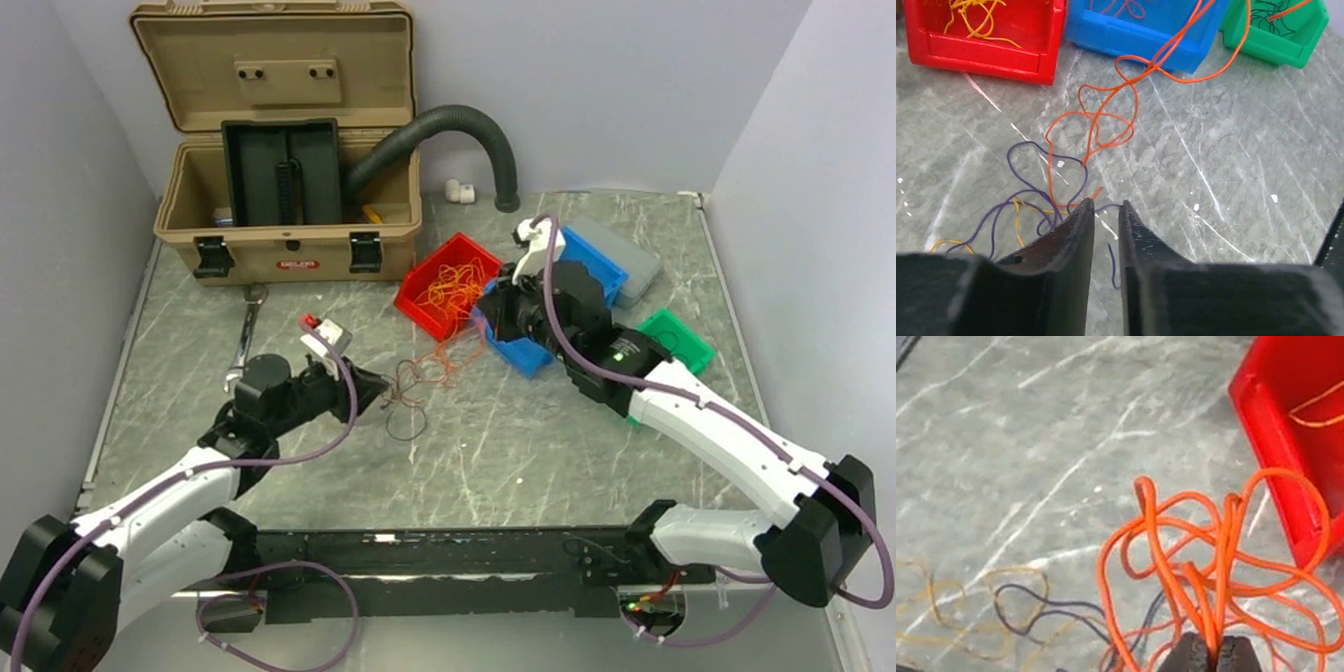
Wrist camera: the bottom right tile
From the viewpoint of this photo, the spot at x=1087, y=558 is 0.450 m away.
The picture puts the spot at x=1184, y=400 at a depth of 0.465 m.
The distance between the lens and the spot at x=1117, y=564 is 0.441 m.
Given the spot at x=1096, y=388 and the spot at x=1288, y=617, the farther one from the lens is the spot at x=1096, y=388.
